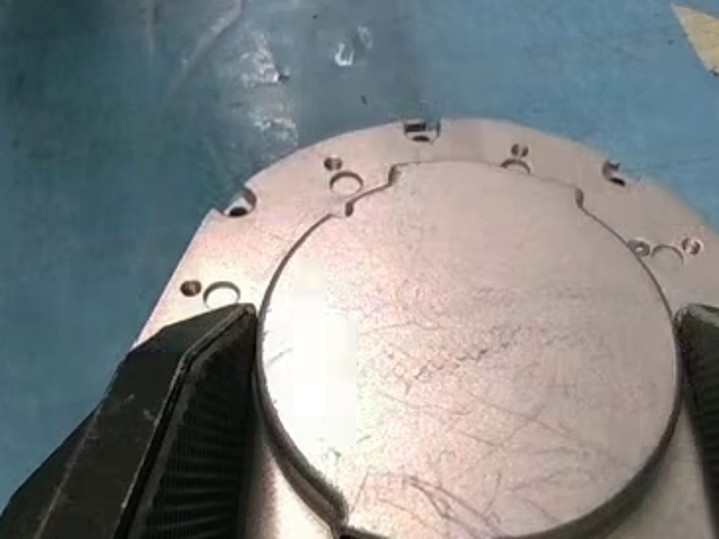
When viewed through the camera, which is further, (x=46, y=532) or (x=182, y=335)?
(x=182, y=335)

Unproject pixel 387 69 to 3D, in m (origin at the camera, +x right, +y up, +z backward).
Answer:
(0.007, 0.050, -0.197)

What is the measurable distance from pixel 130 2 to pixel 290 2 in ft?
0.147

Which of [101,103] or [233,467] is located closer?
[233,467]

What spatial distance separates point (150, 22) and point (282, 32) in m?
0.037

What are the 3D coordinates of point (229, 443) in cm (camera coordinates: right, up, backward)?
(-1.5, -2.0, -8.9)

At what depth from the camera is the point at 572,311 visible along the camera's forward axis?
0.321 feet

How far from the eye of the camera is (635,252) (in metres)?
0.103

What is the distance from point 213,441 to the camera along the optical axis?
0.084 m

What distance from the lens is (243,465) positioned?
0.306ft

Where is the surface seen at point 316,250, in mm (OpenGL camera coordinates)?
(-6, 2, -104)

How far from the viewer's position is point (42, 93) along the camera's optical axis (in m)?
0.199

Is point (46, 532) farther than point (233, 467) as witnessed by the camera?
No

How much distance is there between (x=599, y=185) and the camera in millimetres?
119

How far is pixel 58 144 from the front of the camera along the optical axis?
7.41 inches

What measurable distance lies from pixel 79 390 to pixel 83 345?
0.033 ft

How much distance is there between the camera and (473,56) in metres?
0.197

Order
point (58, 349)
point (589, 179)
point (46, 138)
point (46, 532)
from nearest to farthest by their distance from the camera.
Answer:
point (46, 532) < point (589, 179) < point (58, 349) < point (46, 138)

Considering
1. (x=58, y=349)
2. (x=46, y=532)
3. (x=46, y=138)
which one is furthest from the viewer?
(x=46, y=138)

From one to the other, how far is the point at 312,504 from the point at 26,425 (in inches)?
3.32

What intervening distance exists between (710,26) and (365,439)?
0.545ft

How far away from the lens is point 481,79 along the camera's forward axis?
193mm

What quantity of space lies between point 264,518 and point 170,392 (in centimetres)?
2.1
